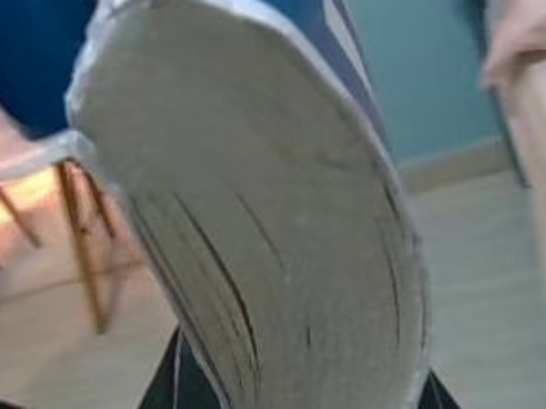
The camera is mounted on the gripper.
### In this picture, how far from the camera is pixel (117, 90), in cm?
~6.1 centimetres.

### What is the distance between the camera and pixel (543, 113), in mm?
~853 millimetres.

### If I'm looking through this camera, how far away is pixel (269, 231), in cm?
~6.3 centimetres.

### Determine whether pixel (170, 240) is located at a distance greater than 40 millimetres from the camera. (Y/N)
Y.

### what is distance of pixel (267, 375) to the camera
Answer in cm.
~6.5 centimetres.

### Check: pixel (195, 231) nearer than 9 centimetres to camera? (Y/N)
Y.

